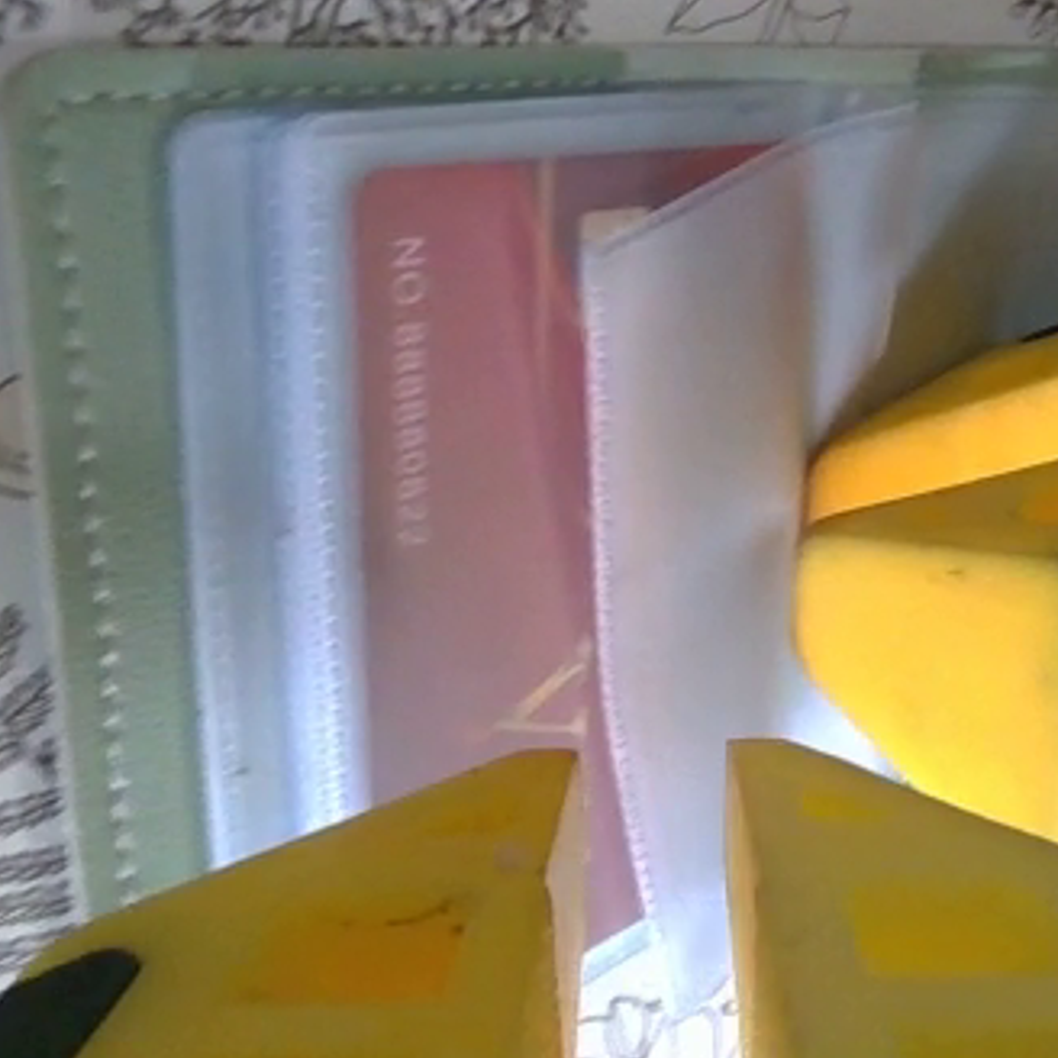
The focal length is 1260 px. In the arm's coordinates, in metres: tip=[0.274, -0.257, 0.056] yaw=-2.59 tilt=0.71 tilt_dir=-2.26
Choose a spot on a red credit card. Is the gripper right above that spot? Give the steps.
Red credit card: at (446, 511)
Spot straight below the gripper: (417, 637)
Offset right in the image ≈ 0.004 m
Offset up in the image ≈ 0.012 m
Image right, in the arm's axes = (cos(yaw), sin(yaw)) = (cos(-2.59), sin(-2.59)) = (-0.852, -0.524)
Image up, in the arm's axes = (-sin(yaw), cos(yaw)) = (0.524, -0.852)
Move = offset right · image right + offset up · image up = 0.004 · (-0.852, -0.524) + 0.012 · (0.524, -0.852) = (0.003, -0.012) m
Goal = tip + move = (0.274, -0.257) + (0.003, -0.012) = (0.277, -0.269) m
Distance to move = √(0.003² + (-0.012)²) = 0.012 m
Lined up (within 0.02 m)? 0.012 < 0.02, so yes
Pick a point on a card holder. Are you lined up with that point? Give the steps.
Card holder: at (91, 443)
Spot straight below the gripper: (417, 637)
Offset right in the image ≈ -0.026 m
Offset up in the image ≈ 0.024 m
Image right, in the arm's axes = (cos(yaw), sin(yaw)) = (cos(-2.59), sin(-2.59)) = (-0.852, -0.524)
Image up, in the arm's axes = (-sin(yaw), cos(yaw)) = (0.524, -0.852)
Move = offset right · image right + offset up · image up = -0.026 · (-0.852, -0.524) + 0.024 · (0.524, -0.852) = (0.035, -0.007) m
Goal = tip + move = (0.274, -0.257) + (0.035, -0.007) = (0.309, -0.264) m
Distance to move = √(0.035² + (-0.007)²) = 0.036 m
Lined up (within 0.02 m)? 0.036 ≥ 0.02, so no
